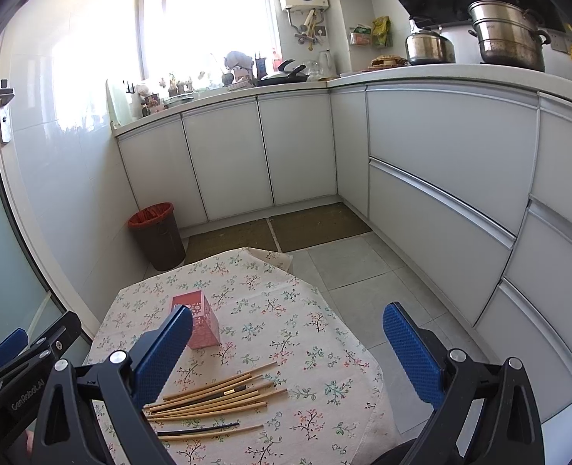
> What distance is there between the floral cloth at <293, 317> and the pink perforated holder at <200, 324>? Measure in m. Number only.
0.195
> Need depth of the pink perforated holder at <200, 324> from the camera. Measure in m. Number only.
0.404
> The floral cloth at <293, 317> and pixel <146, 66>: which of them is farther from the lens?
pixel <146, 66>
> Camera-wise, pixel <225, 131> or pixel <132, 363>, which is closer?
pixel <132, 363>
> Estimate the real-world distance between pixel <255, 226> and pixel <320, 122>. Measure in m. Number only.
0.714
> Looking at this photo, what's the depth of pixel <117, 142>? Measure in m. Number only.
1.007
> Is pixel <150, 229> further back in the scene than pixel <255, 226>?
Nope.
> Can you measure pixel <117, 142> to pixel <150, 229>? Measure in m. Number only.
0.565
